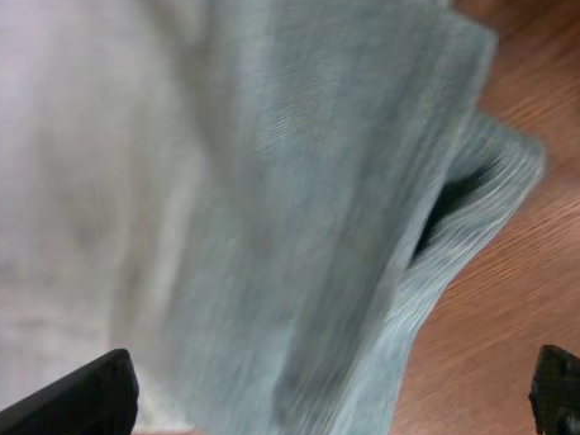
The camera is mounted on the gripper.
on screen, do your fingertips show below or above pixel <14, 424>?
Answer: above
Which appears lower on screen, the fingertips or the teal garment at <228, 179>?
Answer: the fingertips
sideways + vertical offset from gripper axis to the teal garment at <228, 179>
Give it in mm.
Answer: 32 millimetres to the left, 30 millimetres up
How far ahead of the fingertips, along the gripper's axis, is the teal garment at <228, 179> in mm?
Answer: around 47 millimetres
